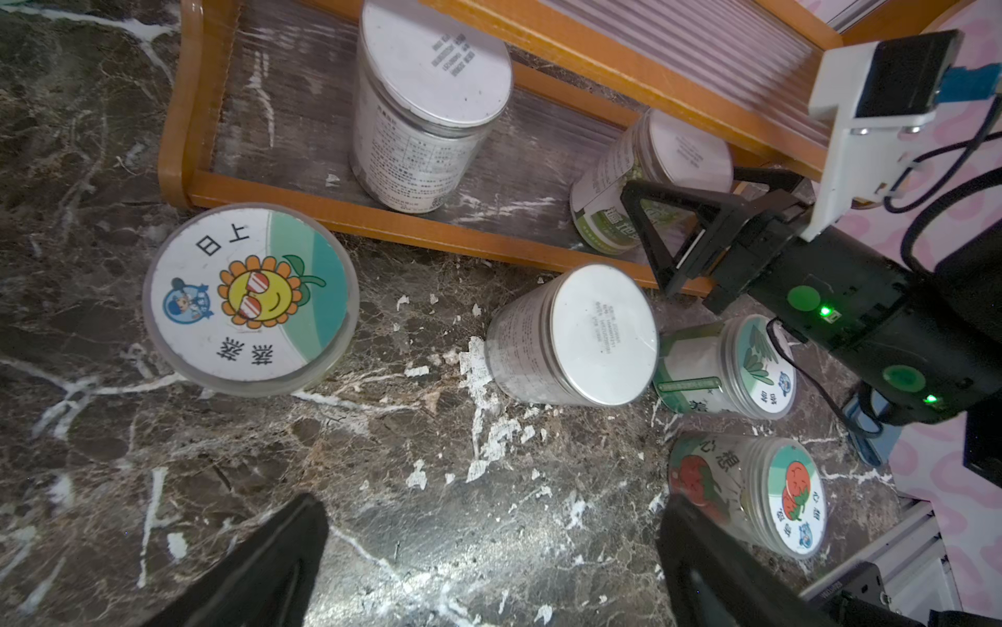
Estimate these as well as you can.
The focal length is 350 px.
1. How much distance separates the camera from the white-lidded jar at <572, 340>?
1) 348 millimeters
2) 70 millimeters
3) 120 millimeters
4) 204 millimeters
4
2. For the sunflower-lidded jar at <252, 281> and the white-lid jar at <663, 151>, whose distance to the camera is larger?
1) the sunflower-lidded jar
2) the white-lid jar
2
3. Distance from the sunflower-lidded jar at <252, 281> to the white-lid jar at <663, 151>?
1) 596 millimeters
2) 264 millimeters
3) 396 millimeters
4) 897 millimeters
2
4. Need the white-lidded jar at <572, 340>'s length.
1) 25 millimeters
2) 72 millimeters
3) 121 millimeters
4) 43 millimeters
3
